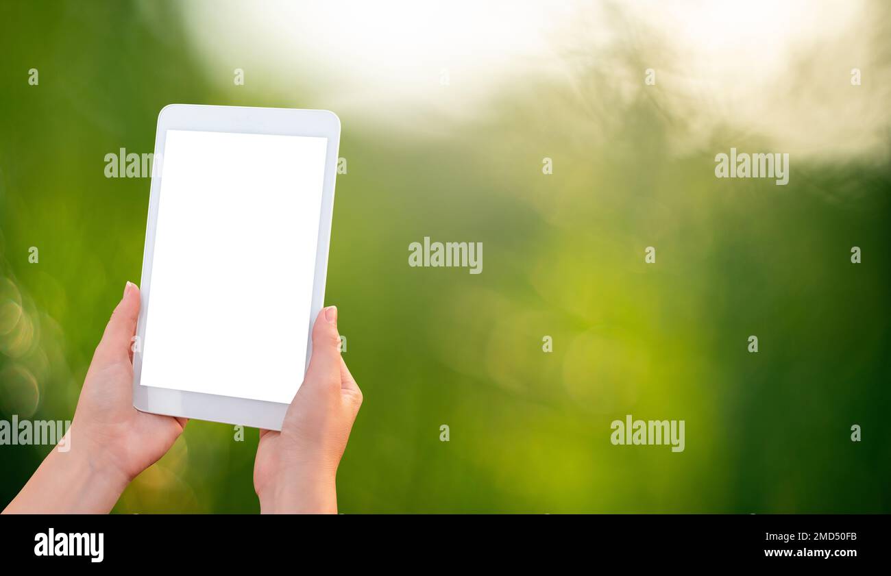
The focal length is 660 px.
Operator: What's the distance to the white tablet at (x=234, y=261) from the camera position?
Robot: about 41.2 centimetres
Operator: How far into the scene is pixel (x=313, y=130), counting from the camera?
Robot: about 40.5 centimetres
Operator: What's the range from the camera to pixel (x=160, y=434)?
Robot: about 43.4 centimetres
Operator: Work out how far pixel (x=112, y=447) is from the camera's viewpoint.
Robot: about 42.5 centimetres
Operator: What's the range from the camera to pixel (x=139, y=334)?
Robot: about 42.0 centimetres
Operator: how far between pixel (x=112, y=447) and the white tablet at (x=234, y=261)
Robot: about 14.6 centimetres
